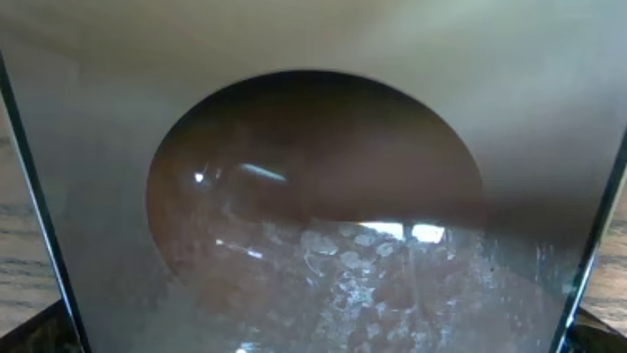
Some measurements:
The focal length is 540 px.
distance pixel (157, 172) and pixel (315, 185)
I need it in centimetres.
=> around 2.1 centimetres
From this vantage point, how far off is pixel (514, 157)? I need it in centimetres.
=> around 6.9 centimetres
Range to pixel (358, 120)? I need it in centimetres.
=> around 6.7 centimetres
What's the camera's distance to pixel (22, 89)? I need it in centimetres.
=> around 6.8 centimetres
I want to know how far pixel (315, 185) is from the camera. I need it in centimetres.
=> around 7.2 centimetres
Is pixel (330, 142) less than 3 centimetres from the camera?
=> nope
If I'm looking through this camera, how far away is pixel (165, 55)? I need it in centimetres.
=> around 6.4 centimetres
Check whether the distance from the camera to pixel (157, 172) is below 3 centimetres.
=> nope
